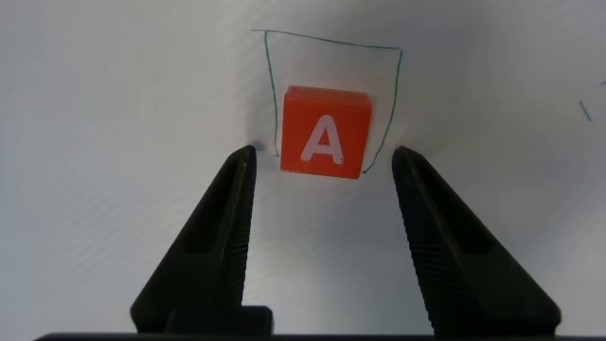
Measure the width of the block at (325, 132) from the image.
29 mm

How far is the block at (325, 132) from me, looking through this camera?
105 mm

